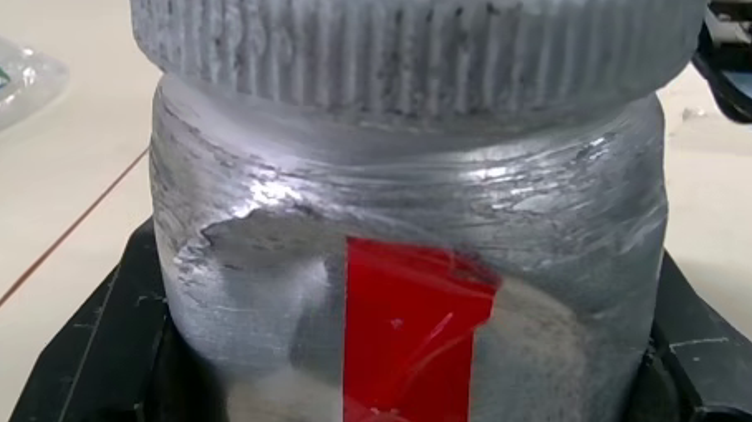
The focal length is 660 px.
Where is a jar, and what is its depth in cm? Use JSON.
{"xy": [403, 308], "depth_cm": 5.5}
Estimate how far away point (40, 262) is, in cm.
31.0
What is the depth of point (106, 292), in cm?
6.9
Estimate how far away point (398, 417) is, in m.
0.06
